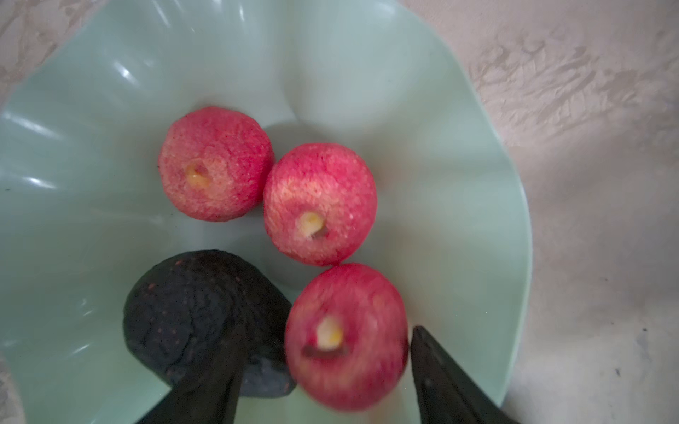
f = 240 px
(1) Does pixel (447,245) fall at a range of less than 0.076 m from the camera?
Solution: No.
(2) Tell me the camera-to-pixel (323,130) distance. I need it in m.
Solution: Approx. 0.14 m.
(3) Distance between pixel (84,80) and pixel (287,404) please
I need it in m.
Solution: Approx. 0.18 m.
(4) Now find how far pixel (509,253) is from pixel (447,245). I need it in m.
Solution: Approx. 0.02 m.
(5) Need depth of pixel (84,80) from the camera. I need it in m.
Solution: Approx. 0.11 m.
